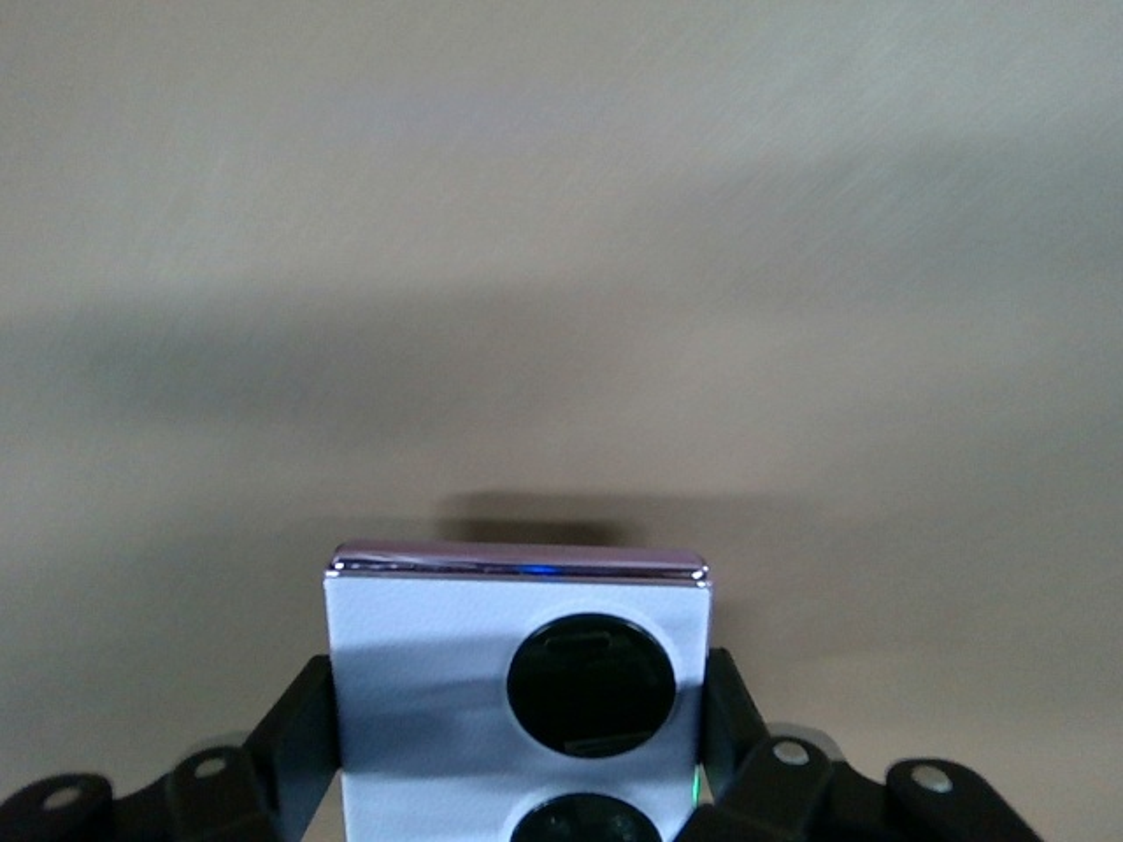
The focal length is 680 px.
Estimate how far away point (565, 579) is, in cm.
12.3
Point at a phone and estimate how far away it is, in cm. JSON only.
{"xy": [520, 683], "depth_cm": 12.5}
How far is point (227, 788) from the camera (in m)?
0.101
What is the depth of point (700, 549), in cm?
16.5
